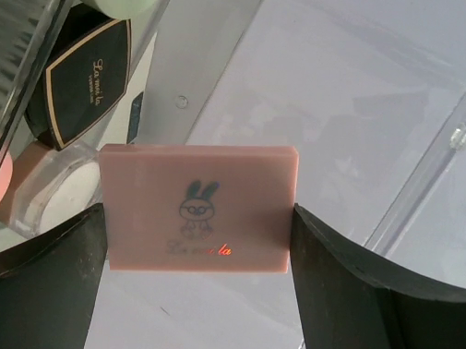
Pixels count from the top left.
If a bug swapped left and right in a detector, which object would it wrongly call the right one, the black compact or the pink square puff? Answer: the black compact
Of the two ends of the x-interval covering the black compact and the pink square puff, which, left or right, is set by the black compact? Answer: left
